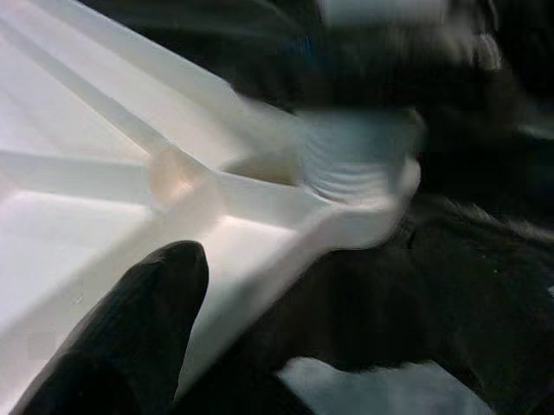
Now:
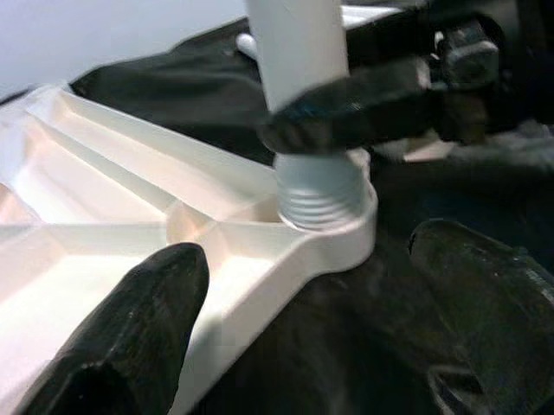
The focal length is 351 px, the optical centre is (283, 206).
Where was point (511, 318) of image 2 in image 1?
on the gripper
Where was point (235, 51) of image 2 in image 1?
out of view
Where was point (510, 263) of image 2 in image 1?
on the gripper
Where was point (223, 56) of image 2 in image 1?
out of view
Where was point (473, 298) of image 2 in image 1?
on the gripper
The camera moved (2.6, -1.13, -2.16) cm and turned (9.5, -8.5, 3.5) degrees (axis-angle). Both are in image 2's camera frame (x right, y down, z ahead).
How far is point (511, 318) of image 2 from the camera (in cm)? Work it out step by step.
Same point in image 1: it moves with the camera, so can't triangulate
Depth by eye: about 6.4 cm
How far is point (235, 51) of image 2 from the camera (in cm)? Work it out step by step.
Same point in image 1: out of view, so can't triangulate
Depth by eye: about 48.0 cm
